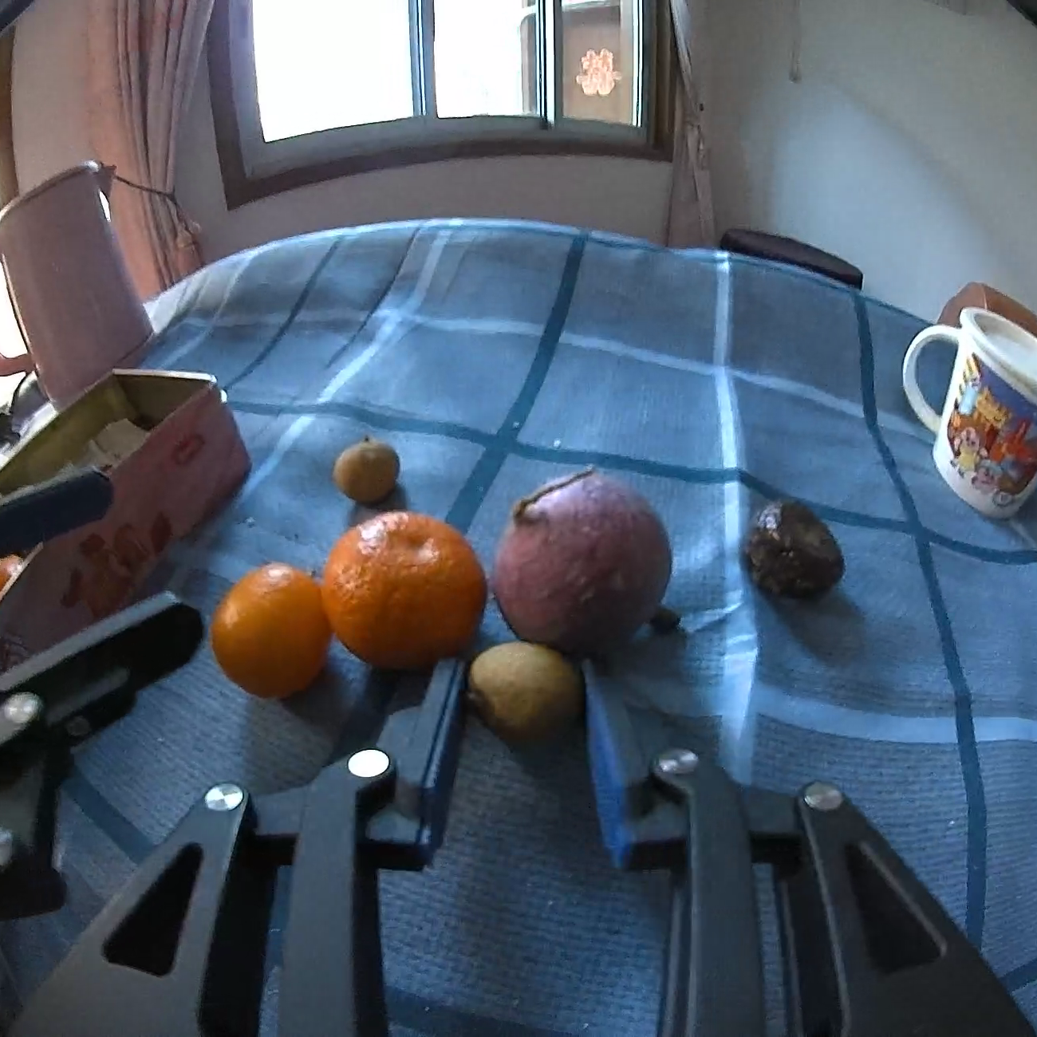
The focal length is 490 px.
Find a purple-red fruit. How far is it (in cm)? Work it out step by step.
Pixel: (584, 549)
Opposite edges: (553, 647), (614, 479)
Size in the image = √((614 - 553)² + (647 - 479)²) = 179 px
Physical size ≈ 4.5 cm
Distance from the camera = focal length × physical size / size in the image = 490 × 4.5 / 179 = 12.3 cm
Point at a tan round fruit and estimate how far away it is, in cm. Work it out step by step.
Pixel: (522, 689)
Opposite edges: (478, 714), (570, 663)
Size in the image = √((570 - 478)² + (714 - 663)²) = 105 px
Physical size ≈ 2.5 cm
Distance from the camera = focal length × physical size / size in the image = 490 × 2.5 / 105 = 11.7 cm
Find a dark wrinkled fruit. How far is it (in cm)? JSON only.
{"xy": [793, 552], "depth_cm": 14.4}
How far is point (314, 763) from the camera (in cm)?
11.9
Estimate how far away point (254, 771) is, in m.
0.115
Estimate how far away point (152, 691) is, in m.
0.127
